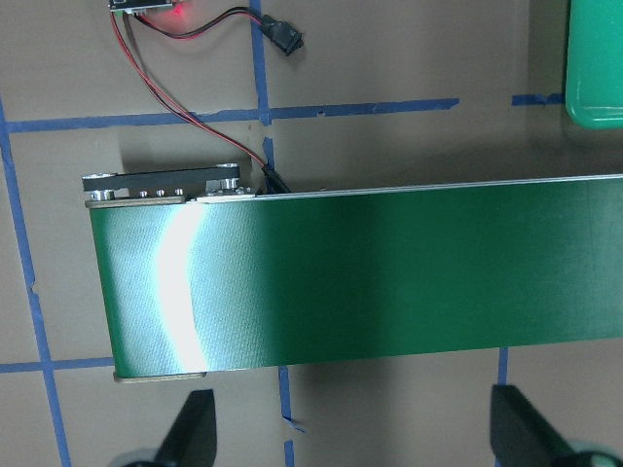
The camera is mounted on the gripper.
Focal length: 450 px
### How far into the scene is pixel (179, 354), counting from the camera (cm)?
38.9 cm

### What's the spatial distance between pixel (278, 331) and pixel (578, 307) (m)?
0.268 m

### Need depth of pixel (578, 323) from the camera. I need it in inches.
16.0 in

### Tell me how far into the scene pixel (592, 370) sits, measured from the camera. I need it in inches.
19.7 in

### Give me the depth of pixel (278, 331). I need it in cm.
39.0 cm

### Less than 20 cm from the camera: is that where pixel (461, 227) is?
no

